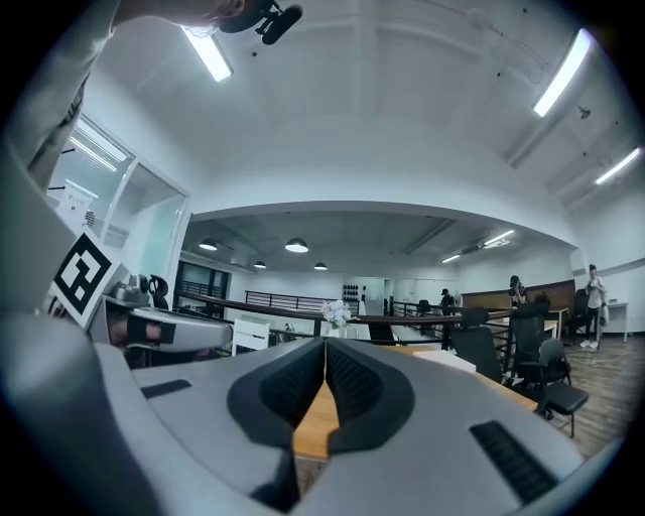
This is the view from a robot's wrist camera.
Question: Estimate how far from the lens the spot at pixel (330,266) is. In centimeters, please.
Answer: Around 633.4 cm.

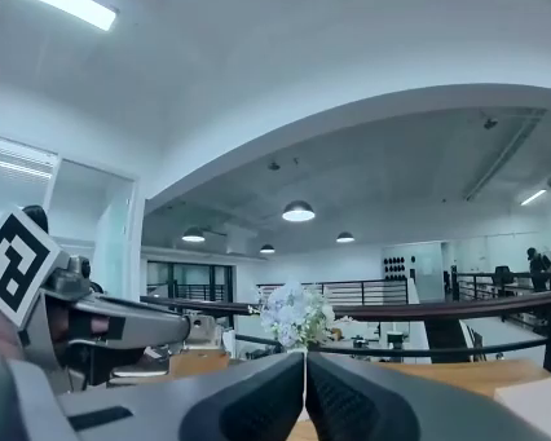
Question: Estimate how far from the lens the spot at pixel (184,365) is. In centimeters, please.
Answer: Around 14.2 cm.

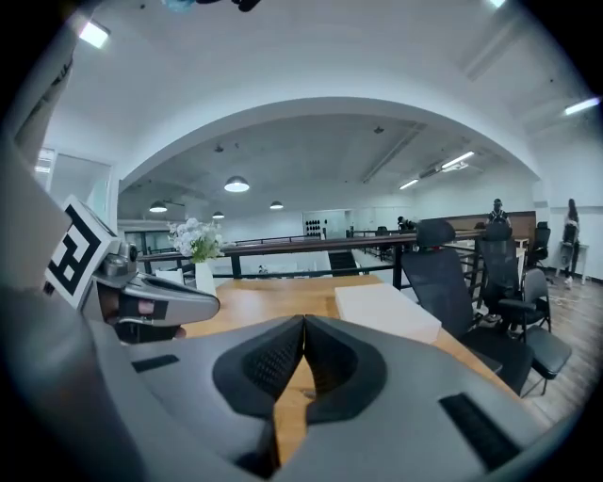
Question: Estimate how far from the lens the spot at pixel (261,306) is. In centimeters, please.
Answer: Around 56.1 cm.

